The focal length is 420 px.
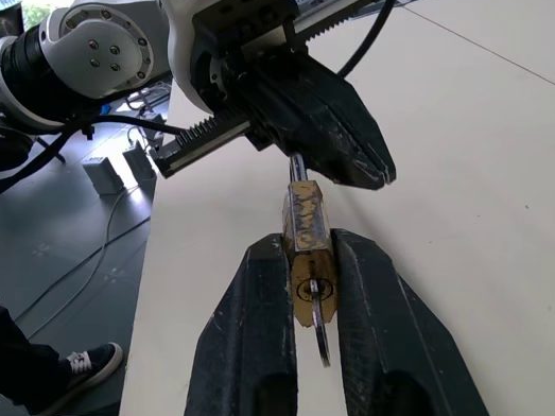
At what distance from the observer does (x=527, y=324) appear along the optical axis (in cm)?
20.7

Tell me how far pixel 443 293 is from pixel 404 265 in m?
0.028

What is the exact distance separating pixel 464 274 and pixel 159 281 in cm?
19.7

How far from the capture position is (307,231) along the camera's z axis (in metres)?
0.094

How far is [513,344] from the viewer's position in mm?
202

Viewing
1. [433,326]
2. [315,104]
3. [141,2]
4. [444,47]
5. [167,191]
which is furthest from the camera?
[444,47]

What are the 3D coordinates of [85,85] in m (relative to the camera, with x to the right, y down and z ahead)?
(-0.115, -0.073, 0.245)

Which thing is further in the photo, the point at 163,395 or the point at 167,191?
the point at 167,191

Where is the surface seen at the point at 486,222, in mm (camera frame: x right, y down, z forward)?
(129, 9, 261)

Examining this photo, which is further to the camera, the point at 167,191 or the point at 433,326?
the point at 167,191

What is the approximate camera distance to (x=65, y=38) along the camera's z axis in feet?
0.731

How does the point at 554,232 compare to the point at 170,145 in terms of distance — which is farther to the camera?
the point at 554,232

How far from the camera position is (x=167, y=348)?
0.249m

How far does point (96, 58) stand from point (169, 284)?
0.152 meters

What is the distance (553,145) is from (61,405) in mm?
1109

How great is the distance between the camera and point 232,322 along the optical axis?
67 mm

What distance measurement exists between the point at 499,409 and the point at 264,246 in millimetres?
159

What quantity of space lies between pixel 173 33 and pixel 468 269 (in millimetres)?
197

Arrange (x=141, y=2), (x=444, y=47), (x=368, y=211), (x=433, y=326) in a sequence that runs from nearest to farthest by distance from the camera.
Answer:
(x=433, y=326)
(x=141, y=2)
(x=368, y=211)
(x=444, y=47)

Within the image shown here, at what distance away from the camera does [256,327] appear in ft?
0.212

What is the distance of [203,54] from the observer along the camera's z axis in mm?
170

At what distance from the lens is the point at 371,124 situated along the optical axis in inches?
5.47

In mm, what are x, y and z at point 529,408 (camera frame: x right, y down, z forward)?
(108, 86, 180)
